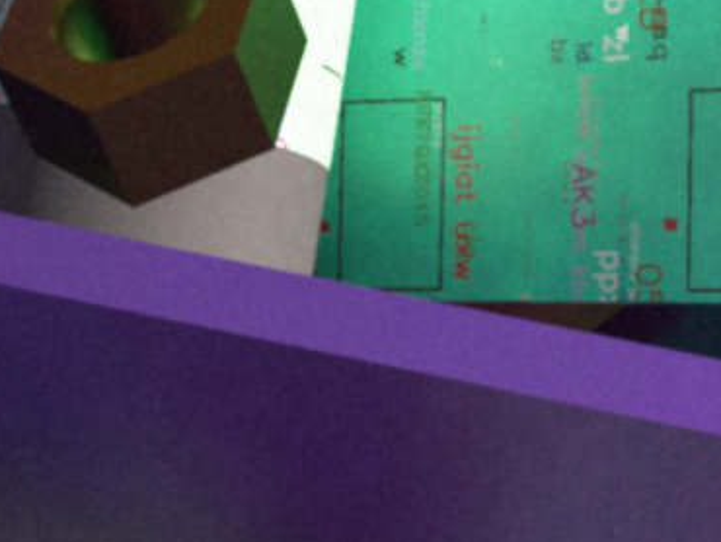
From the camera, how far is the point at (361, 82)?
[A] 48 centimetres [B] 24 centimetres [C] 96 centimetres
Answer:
A
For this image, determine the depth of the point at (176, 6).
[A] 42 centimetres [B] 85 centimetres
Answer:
A
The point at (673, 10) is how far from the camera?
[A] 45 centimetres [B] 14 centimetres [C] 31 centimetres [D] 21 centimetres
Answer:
A
